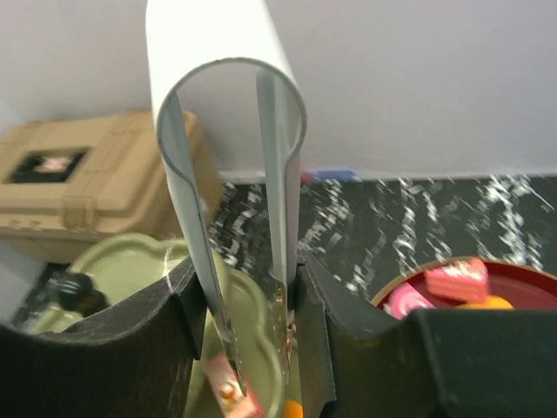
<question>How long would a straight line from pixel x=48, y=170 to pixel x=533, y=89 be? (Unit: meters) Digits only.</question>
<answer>0.718</answer>
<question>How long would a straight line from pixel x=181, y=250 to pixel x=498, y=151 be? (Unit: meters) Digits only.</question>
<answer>0.497</answer>
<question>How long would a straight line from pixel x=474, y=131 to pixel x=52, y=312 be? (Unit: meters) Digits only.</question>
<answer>0.588</answer>
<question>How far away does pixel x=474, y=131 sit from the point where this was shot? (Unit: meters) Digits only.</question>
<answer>0.564</answer>
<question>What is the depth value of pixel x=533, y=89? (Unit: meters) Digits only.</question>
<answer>0.498</answer>
